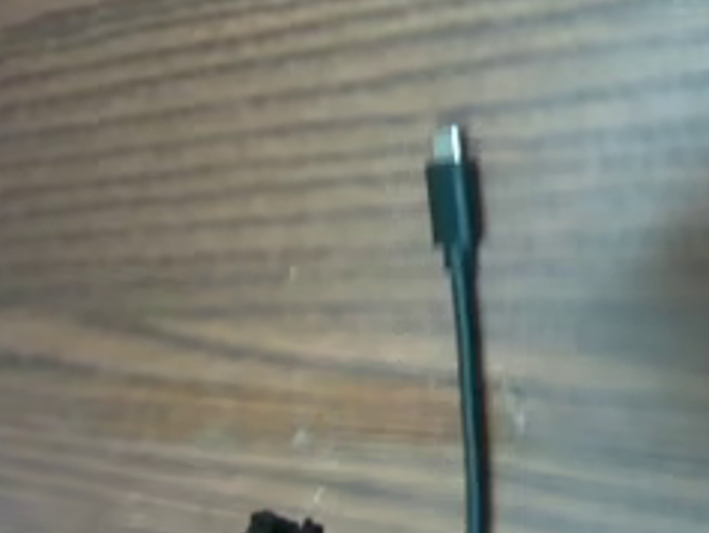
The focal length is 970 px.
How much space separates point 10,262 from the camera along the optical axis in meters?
0.286

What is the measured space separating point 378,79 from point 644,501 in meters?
0.117

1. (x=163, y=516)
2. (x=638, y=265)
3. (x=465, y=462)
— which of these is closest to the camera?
(x=638, y=265)

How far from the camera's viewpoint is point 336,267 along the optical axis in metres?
0.245

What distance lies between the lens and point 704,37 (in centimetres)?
20.0

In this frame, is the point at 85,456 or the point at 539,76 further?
the point at 85,456

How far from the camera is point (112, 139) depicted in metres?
0.267

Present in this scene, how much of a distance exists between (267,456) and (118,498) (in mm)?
47

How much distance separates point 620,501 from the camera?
0.727ft

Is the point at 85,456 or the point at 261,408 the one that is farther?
the point at 85,456

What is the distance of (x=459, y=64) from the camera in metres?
0.225

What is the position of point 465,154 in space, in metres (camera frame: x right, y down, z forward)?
(0.026, -0.026, 0.227)

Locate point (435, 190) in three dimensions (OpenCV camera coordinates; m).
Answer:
(0.019, -0.018, 0.227)

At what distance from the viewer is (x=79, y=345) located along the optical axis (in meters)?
0.280

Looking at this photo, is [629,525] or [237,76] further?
[237,76]

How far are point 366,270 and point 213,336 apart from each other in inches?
1.82

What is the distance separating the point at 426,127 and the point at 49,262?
113 millimetres

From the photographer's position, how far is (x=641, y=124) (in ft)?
0.683

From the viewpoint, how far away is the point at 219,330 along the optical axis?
0.261 metres

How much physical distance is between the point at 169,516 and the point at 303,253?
0.082 metres

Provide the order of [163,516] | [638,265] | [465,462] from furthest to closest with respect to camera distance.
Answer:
[163,516] → [465,462] → [638,265]

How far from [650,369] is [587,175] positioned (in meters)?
0.047

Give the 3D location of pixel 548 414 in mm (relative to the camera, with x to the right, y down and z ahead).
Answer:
(46, 35, 226)
